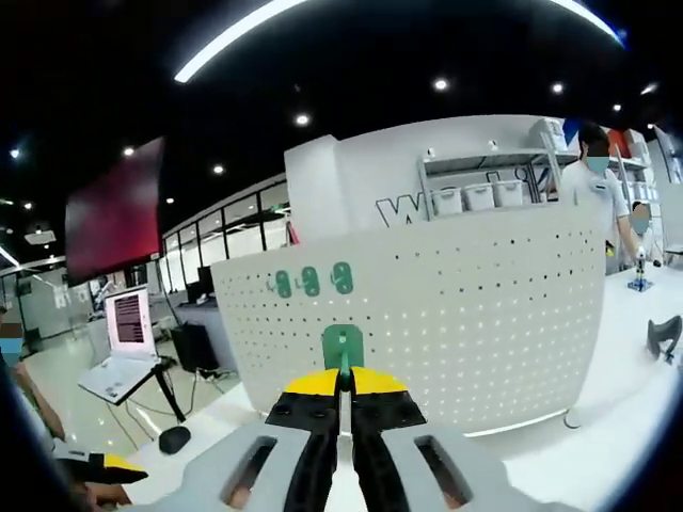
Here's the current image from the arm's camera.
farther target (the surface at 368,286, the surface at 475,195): the surface at 475,195
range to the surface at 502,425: 245 mm
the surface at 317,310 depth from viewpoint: 331 mm
